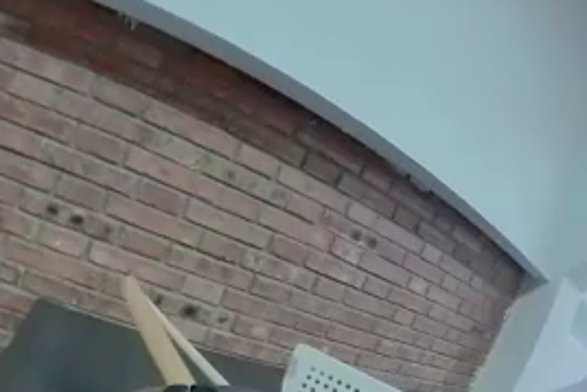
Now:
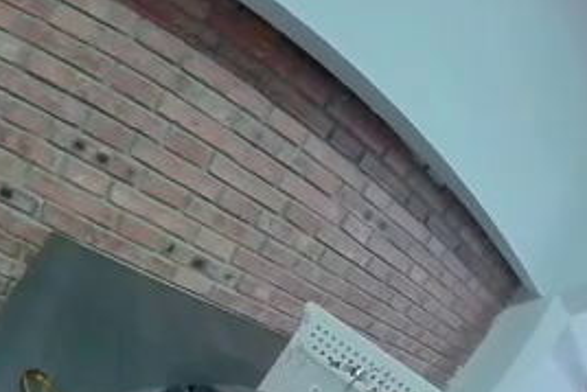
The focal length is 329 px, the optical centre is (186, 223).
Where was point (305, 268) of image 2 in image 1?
[300, 299]
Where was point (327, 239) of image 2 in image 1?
[318, 267]
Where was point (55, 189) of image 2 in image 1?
[35, 256]
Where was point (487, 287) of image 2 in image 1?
[491, 283]
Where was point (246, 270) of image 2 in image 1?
[239, 311]
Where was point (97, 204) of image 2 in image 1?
[78, 266]
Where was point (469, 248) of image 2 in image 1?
[466, 248]
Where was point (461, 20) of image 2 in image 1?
[417, 25]
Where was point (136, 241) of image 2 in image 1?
[123, 298]
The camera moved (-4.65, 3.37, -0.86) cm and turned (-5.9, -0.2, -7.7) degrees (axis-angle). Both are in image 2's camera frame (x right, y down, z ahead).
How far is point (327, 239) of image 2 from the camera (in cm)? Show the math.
Match in image 1: (318, 267)
Lens distortion: too large to triangulate
Depth ≈ 91.1 cm
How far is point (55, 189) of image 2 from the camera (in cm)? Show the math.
Match in image 1: (35, 256)
Lens distortion: too large to triangulate
Depth ≈ 74.3 cm
